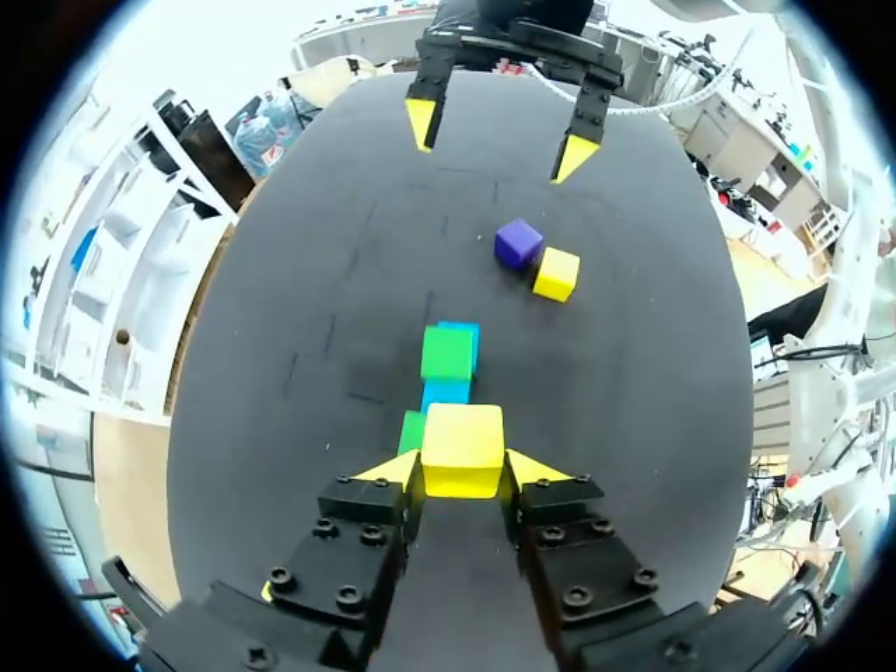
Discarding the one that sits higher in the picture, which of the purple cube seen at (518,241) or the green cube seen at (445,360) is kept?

the green cube

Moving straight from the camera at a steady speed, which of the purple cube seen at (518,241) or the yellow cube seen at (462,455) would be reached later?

the purple cube

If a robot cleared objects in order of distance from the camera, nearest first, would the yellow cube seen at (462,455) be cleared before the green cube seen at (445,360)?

yes

